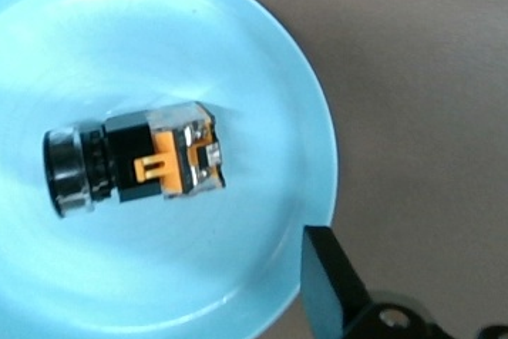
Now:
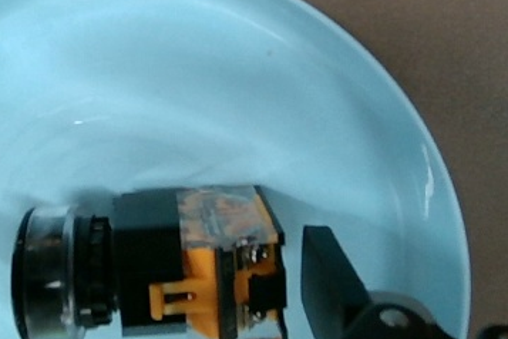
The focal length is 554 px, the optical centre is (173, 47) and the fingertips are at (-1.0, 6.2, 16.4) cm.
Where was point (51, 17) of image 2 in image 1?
[42, 5]
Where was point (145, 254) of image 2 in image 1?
[129, 143]
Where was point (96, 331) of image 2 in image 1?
[103, 202]
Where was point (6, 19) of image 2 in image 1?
[11, 9]
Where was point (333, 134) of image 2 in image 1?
[244, 63]
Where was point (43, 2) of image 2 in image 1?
out of view
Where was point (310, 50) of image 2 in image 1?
[223, 6]
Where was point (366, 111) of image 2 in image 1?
[264, 45]
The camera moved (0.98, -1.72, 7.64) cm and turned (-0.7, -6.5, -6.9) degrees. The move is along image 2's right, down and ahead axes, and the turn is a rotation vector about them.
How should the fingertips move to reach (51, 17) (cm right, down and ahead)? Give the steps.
Match in image 1: (42, 5)
Lens distortion: small
Without the rotation = (42, 5) rotated by (0.7, 6.5, 6.9) degrees = (113, -12)
Parallax in x = 113 - 51 = 62 px
Pixels from centre = 113 - 173 = -60 px
Depth = (focal length * move right - pixels from centre * move ahead) / parallax = (554 * 0.98 - (-60) * 7.64) / 62 = (542.92 - (-458.4)) / 62 = 1001.32 / 62 = 16.2 cm
Right of the camera = (x - centre x) * depth / focal length = (51 - 173) * 16.2 / 554 = -3.6 cm
Down from the camera = (y - centre y) * depth / focal length = (17 - 47) * 16.2 / 554 = -0.9 cm
Offset = (right, down, depth) - fingertips = (-3.6, -0.9, 16.2) - (-1.0, 6.2, 16.4) = (-2.6, -7.1, -0.2) cm
Would the fingertips close on that exact spot? no
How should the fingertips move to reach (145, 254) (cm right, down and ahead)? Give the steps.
Match in image 1: (129, 143)
Lens distortion: small
Without the rotation = (129, 143) rotated by (0.7, 6.5, 6.9) degrees = (181, 134)
Parallax in y = 134 - 254 = -120 px
Pixels from centre = 134 - 47 = 87 px
Depth = (focal length * move down - pixels from centre * move ahead) / parallax = (554 * (-1.72) - 87 * 7.64) / (-120) = (-952.88 - 664.68) / (-120) = -1617.56 / (-120) = 13.5 cm
Right of the camera = (x - centre x) * depth / focal length = (145 - 173) * 13.5 / 554 = -0.7 cm
Down from the camera = (y - centre y) * depth / focal length = (254 - 47) * 13.5 / 554 = 5.0 cm
Offset = (right, down, depth) - fingertips = (-0.7, 5.0, 13.5) - (-1.0, 6.2, 16.4) = (0.3, -1.2, -2.9) cm
Would the fingertips close on that exact spot? maybe
